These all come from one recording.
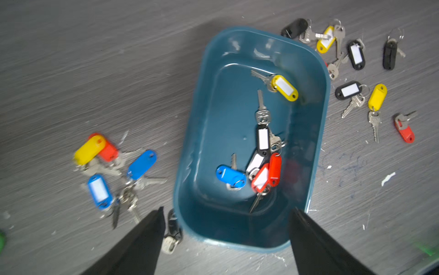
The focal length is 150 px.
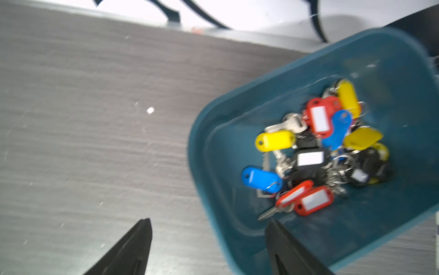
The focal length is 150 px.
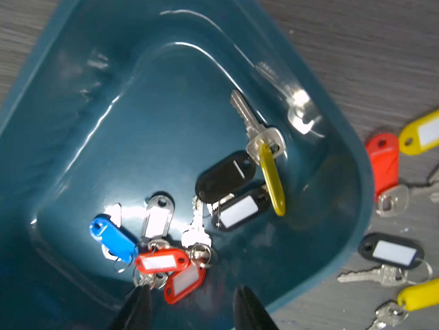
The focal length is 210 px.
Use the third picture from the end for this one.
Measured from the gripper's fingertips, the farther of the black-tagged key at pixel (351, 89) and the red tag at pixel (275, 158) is the black-tagged key.
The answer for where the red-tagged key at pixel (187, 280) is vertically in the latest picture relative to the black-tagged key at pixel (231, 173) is down.
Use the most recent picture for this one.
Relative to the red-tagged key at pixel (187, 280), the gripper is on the right.
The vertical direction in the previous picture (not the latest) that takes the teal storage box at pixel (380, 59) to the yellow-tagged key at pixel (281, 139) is down.
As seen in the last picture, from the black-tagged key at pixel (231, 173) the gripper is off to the left.
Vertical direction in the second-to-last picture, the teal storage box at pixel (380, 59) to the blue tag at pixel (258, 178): down.
